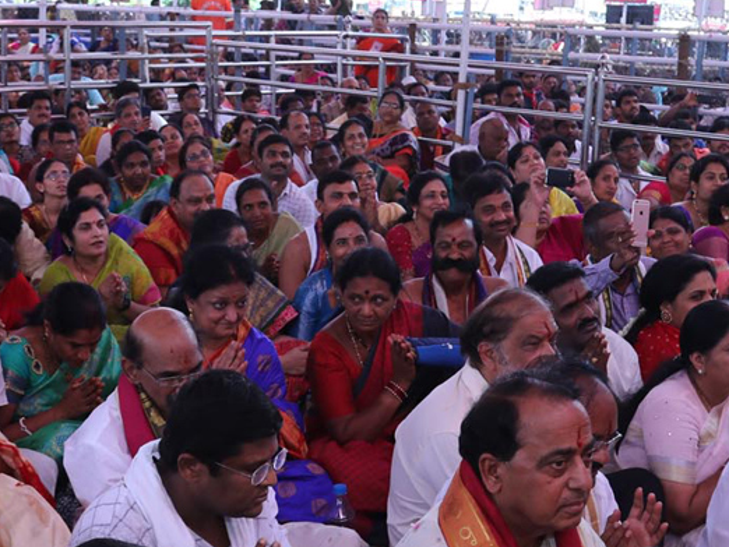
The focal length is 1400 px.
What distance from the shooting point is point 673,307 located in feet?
13.6

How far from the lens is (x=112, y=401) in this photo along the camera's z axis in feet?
10.7

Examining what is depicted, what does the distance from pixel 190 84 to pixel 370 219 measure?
481cm

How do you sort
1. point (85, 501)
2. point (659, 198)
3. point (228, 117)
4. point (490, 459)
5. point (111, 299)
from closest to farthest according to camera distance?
point (490, 459)
point (85, 501)
point (111, 299)
point (659, 198)
point (228, 117)

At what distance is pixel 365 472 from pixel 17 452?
0.97 meters

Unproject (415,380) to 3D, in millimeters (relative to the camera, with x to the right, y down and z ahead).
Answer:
(149, 313, 4065)

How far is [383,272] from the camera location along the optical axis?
4.00 meters

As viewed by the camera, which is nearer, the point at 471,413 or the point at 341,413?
the point at 471,413

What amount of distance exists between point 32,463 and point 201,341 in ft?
1.82

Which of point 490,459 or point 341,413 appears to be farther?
point 341,413

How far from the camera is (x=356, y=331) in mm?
4080

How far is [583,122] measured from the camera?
324 inches

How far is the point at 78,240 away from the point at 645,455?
2.27 metres

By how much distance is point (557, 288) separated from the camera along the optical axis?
13.1ft

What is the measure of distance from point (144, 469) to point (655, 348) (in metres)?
2.14

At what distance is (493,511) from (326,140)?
594 centimetres

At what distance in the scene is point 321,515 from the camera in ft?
12.1

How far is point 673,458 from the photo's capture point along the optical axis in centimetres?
342

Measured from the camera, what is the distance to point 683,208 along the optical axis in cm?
579

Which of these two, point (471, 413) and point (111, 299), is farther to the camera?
point (111, 299)

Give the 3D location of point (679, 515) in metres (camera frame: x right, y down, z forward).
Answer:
(0.77, 0.59, 3.37)

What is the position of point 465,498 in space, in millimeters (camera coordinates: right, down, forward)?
(165, 367, 2250)

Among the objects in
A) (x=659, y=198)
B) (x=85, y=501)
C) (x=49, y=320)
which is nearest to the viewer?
(x=85, y=501)
